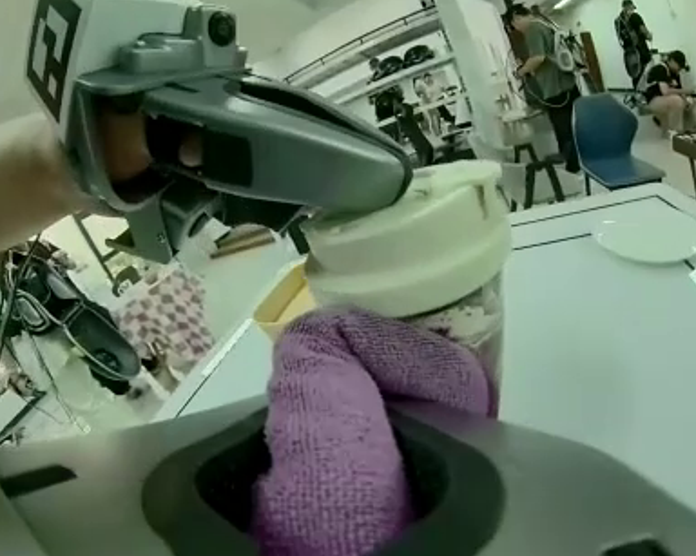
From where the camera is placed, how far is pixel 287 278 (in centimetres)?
51.5

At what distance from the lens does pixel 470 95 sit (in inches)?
104.02

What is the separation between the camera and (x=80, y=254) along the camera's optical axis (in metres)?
3.410

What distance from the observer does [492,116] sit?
8.894 ft

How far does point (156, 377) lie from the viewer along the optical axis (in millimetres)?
2094

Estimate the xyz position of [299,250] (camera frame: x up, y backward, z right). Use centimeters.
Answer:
(32.8, -330.3, -58.5)

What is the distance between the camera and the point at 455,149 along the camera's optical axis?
8.677 feet

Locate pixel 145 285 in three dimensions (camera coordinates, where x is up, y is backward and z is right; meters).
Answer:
(-0.076, -1.674, -1.434)

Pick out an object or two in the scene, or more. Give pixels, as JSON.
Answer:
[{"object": "purple cloth", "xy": [367, 366]}, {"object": "cream lid", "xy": [406, 239]}]

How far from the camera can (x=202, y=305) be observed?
1.938 metres

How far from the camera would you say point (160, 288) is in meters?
1.642
